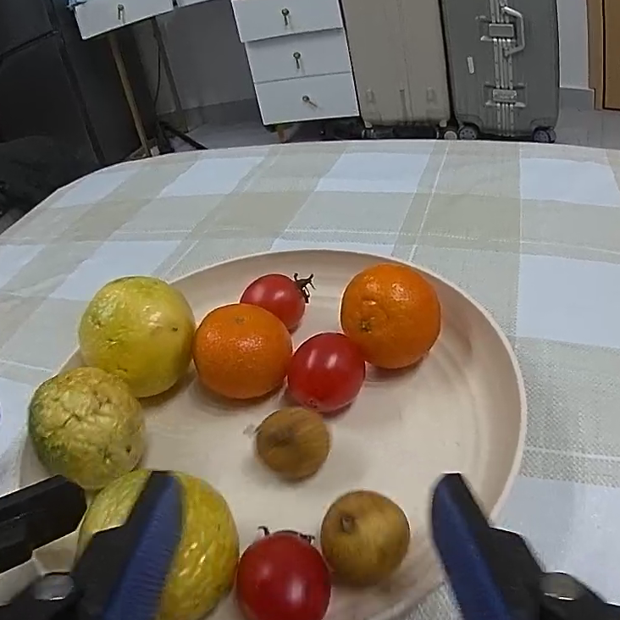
Q: Hey, how wide's the small brown round fruit at (364, 534) in centimeters?
A: 2.6 centimetres
Q: Which of the small brown round fruit at (364, 534) and the cream plate at (453, 412) is at the front, depth-wise?
A: The small brown round fruit
Q: How much is the distance from the cream plate at (453, 412) to the small brown round fruit at (364, 534) in centimeters?
A: 7.2 centimetres
